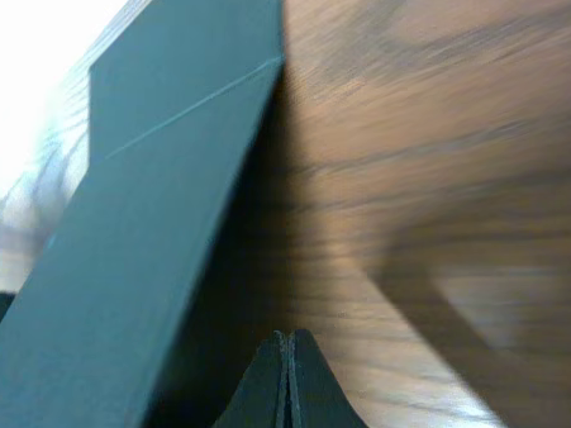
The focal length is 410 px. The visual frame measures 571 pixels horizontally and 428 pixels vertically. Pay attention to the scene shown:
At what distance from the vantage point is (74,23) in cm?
33.8

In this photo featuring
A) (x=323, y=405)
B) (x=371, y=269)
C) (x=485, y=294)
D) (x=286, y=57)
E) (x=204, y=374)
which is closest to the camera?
(x=323, y=405)

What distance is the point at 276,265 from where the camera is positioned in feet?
0.475

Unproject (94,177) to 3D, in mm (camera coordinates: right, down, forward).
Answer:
(-124, -23, 264)

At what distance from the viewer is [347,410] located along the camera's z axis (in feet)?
0.209

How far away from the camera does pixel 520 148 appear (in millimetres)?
90

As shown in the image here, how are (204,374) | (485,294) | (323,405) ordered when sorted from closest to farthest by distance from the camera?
(323,405) < (485,294) < (204,374)

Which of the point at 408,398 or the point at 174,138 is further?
the point at 174,138

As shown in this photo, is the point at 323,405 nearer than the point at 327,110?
Yes

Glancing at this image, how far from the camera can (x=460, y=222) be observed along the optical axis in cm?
9.9

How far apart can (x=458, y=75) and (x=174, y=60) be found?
15.0 cm

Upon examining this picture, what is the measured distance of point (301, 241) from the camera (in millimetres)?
137

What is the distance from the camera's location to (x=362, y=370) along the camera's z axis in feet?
0.384

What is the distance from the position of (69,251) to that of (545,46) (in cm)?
21.8

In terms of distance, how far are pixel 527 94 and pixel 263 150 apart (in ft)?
0.289

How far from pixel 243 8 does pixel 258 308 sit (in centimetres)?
11.9

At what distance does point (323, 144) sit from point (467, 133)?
4.6cm

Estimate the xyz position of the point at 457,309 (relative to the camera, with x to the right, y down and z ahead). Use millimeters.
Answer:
(41, 23, 98)

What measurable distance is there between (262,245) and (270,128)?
4.3cm

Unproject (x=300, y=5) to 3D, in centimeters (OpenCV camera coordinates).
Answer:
(0.5, -7.3, 14.3)

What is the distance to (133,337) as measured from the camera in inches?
4.50

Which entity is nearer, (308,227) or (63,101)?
(308,227)

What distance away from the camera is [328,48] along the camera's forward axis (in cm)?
13.3
